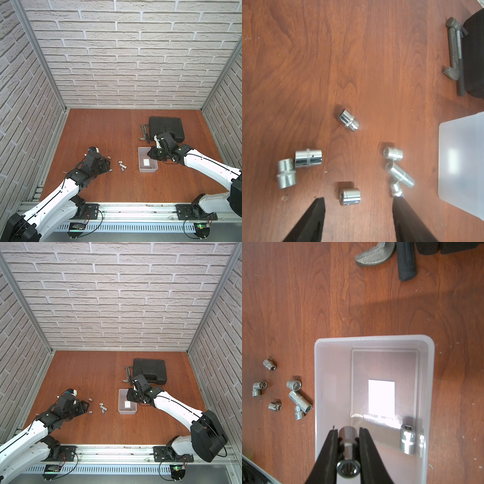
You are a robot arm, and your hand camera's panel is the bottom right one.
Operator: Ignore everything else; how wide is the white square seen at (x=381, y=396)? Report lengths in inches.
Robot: 1.4
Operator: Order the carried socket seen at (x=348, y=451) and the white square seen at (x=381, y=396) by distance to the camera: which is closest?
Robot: carried socket
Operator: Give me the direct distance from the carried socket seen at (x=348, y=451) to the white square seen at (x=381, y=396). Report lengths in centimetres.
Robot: 11.9
